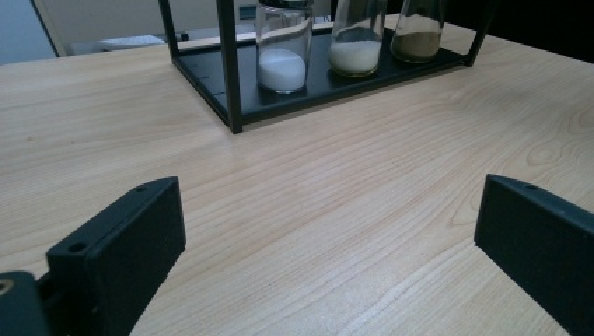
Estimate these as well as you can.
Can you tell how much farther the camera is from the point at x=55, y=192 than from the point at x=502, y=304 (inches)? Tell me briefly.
1.9 inches farther.

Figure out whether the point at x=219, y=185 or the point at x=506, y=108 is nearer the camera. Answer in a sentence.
The point at x=219, y=185 is closer.

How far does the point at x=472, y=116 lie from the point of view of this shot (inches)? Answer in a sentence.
The camera is 13.4 inches from the point at x=472, y=116.

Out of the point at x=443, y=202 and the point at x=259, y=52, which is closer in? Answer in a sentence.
That would be the point at x=443, y=202.

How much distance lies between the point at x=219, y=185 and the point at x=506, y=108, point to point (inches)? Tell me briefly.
13.7 inches

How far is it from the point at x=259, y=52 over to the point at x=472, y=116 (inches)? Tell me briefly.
approx 9.7 inches

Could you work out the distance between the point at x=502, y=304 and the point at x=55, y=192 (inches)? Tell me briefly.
Around 11.8 inches.

